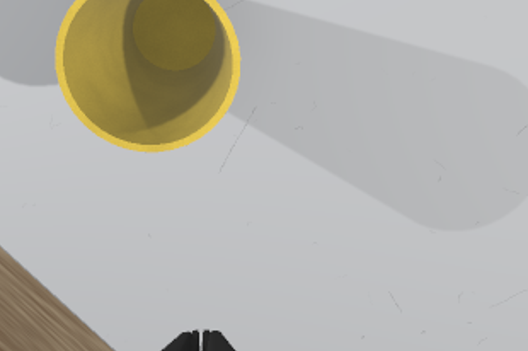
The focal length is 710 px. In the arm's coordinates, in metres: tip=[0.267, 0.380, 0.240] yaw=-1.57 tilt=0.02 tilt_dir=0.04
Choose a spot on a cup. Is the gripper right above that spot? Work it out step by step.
Cup: at (147, 60)
Going straight down, the gripper lands at: (228, 76)
Gap right in the picture ≈ -0.043 m
Gap up in the picture ≈ 0.011 m
Picture right, in the arm's axes = (cos(yaw), sin(yaw)) = (cos(-1.57), sin(-1.57)) = (0.001, -1.000)
Picture up, in the arm's axes = (-sin(yaw), cos(yaw)) = (1.000, 0.001)
Move = gap right × picture right + gap up × picture up = -0.043 × (0.001, -1.000) + 0.011 × (1.000, 0.001) = (0.011, 0.043) m
Goal = tip + move = (0.267, 0.380) + (0.011, 0.043) = (0.278, 0.423) m
Distance to move = √(0.011² + 0.043²) = 0.044 m
Lined up (within 0.02 m)? 0.044 ≥ 0.02, so no
